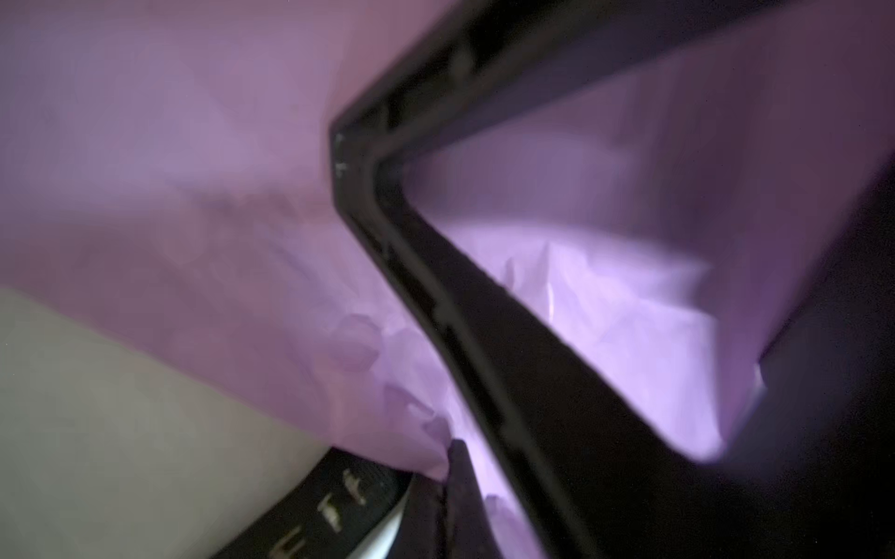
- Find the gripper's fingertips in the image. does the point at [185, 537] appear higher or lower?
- Lower.
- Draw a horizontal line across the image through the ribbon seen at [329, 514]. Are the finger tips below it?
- No.
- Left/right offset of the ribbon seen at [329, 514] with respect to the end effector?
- 3 centimetres left.
